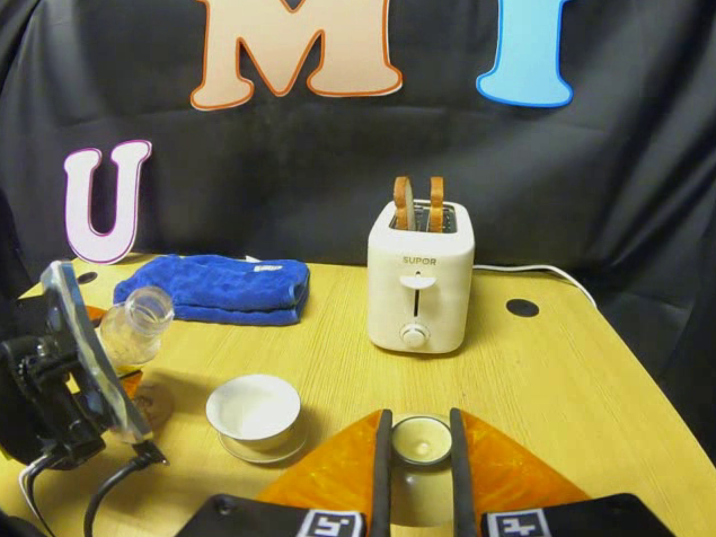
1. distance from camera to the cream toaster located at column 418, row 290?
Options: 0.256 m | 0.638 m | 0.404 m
0.404 m
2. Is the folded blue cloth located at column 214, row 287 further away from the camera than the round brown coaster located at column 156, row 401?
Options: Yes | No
Yes
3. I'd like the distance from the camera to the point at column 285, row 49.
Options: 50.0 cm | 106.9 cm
50.0 cm
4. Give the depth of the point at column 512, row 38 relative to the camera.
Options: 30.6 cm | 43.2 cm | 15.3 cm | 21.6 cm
43.2 cm
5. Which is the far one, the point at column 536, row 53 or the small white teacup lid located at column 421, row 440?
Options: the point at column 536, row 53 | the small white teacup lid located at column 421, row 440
the point at column 536, row 53
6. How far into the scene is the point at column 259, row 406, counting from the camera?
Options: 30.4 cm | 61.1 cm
30.4 cm
